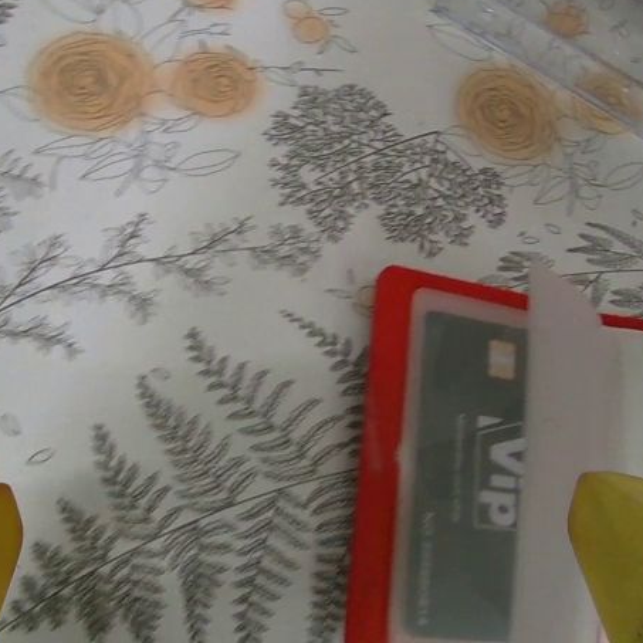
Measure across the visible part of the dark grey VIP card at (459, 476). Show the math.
True size ≈ 3.1 cm
Opposite edges: (414, 473), (519, 481)
Apparent size = √((519 − 414)² + (481 − 473)²) = 105 px
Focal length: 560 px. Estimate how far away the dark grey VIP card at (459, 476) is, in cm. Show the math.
Depth = focal length × true size ÷ apparent size = 560 × 3.1 ÷ 105 = 16.5 cm
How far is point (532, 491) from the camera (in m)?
0.158
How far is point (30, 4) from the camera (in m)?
0.189
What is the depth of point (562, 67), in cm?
21.0
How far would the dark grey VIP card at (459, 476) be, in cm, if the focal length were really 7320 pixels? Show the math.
Depth = focal length × true size ÷ apparent size = 7320 × 3.1 ÷ 105 = 216.1 cm
